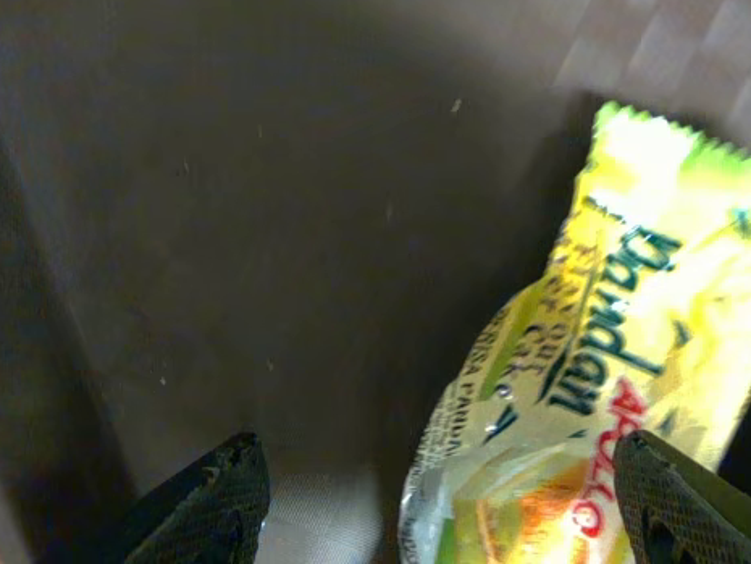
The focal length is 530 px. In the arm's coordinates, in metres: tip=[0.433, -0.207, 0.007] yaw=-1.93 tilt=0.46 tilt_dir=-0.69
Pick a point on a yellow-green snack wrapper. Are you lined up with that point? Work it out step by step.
Yellow-green snack wrapper: at (622, 348)
Where the gripper would land: (432, 460)
Gap right in the picture ≈ 0.034 m
Gap up in the picture ≈ 0.021 m
Picture right, in the arm's axes = (cos(yaw), sin(yaw)) = (cos(-1.93), sin(-1.93)) = (-0.352, -0.936)
Picture up, in the arm's axes = (-sin(yaw), cos(yaw)) = (0.936, -0.352)
Move = gap right * picture right + gap up * picture up = 0.034 * (-0.352, -0.936) + 0.021 * (0.936, -0.352) = (0.008, -0.039) m
Target = tip + move = (0.433, -0.207) + (0.008, -0.039) = (0.441, -0.246) m
Length of the move = sqrt(0.008^2 + (-0.039)^2) = 0.040 m
Lined up (within 0.02 m)? 0.040 >= 0.02, so no
